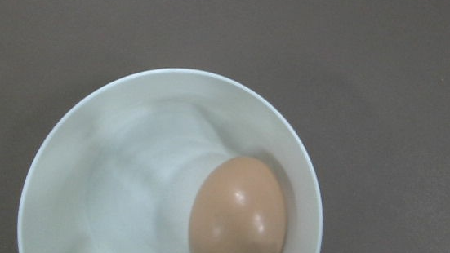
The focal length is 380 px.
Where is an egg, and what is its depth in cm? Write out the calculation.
Position in the image: (238, 213)
Edges: (191, 212), (285, 212)
Apparent size = 285 - 191 = 94 px
True size ≈ 4.2 cm
Distance = focal length × true size / apparent size = 380 × 4.2 / 94 = 17.0 cm
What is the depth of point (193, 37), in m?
0.205
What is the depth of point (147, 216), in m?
0.189
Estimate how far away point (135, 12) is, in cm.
20.3
